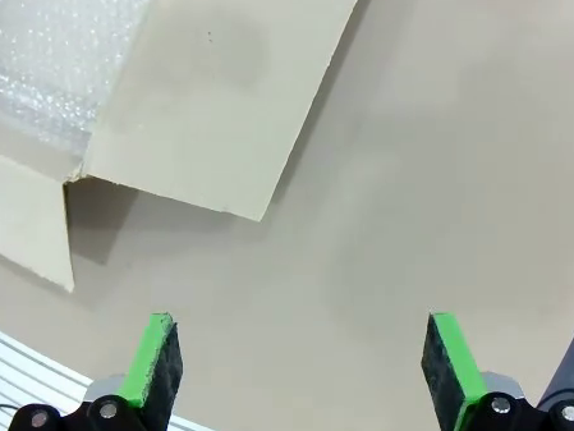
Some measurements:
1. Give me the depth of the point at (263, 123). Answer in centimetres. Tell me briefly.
30.5 cm or so.
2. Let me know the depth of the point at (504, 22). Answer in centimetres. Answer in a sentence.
It's about 33.0 cm away.
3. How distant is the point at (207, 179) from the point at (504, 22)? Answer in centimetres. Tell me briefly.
About 26.9 cm.
